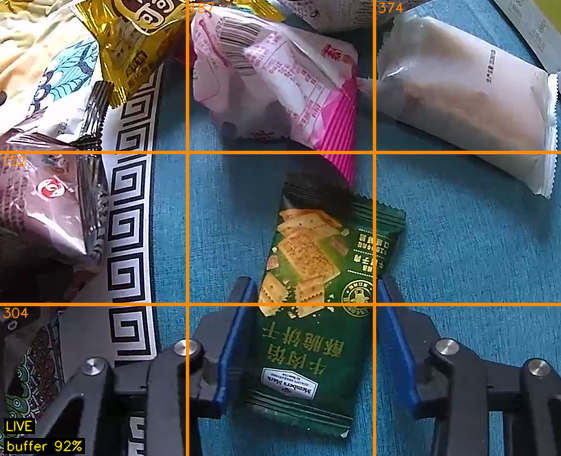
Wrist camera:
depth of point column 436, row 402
The camera is 0.063 m from point column 436, row 402.

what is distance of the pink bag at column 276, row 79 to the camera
I'd say 0.108 m.

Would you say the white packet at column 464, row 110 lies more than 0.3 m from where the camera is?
no

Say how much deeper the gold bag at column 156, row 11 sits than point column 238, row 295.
Estimated 0.026 m.

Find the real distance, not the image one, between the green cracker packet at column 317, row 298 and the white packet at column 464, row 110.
Just about 0.109 m.

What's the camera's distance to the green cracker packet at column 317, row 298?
Around 0.118 m.

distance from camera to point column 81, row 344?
About 0.131 m from the camera.

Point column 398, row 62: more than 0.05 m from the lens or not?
yes

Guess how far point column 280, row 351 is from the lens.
Estimated at 0.114 m.

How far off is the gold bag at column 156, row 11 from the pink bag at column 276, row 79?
Around 0.097 m.

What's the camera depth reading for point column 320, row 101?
0.117 m.

